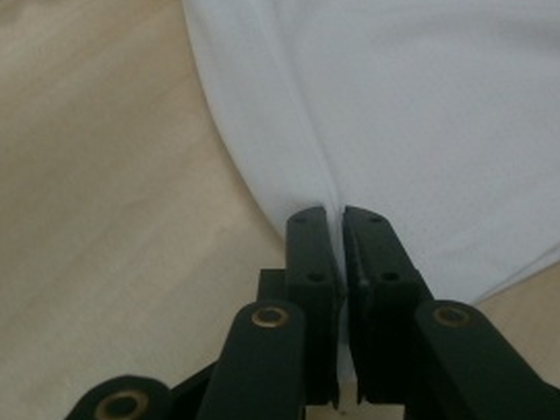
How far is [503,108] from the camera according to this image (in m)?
0.142

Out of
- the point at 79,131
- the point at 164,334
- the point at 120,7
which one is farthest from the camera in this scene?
the point at 120,7

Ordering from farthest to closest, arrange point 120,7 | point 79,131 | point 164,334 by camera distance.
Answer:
point 120,7
point 79,131
point 164,334

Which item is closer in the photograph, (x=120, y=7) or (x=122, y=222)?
(x=122, y=222)

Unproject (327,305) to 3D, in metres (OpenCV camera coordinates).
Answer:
(0.008, 0.016, 0.074)

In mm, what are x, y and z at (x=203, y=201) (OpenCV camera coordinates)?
(-20, -2, 121)

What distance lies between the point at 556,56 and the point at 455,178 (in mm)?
80

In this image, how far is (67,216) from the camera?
11.5cm

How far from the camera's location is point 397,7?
0.151 metres

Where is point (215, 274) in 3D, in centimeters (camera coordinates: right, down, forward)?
(-1.6, 1.6, 11.3)

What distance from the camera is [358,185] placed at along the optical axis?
0.383 ft

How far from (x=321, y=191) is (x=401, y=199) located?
0.024m

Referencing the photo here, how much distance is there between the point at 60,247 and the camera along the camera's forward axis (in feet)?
0.365

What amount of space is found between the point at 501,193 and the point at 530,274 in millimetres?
24

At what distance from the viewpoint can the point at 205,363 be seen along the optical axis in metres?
0.104

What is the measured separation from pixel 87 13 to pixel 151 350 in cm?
10.7

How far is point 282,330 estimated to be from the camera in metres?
0.066

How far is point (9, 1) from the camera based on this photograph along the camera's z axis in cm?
14.2

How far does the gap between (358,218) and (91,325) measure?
6.6cm

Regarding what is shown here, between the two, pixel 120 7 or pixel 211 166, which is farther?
pixel 120 7

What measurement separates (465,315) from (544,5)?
150 mm

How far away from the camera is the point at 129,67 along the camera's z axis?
13.7 centimetres

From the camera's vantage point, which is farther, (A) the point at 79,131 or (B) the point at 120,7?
(B) the point at 120,7
